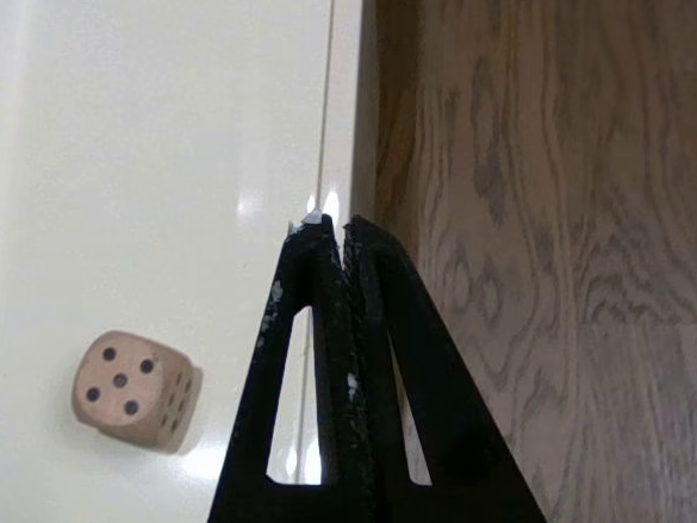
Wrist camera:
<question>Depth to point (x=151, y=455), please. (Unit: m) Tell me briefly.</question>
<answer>The range from the camera to point (x=151, y=455) is 0.397 meters.</answer>
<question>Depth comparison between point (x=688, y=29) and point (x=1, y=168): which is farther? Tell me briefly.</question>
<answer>Comparing point (x=1, y=168) and point (x=688, y=29), the more distant object is point (x=688, y=29).</answer>
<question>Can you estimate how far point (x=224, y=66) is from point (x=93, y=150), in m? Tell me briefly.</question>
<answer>The distance separating point (x=93, y=150) and point (x=224, y=66) is roughly 0.095 meters.</answer>
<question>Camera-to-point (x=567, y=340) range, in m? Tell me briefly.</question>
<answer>Point (x=567, y=340) has a depth from the camera of 0.825 meters.</answer>
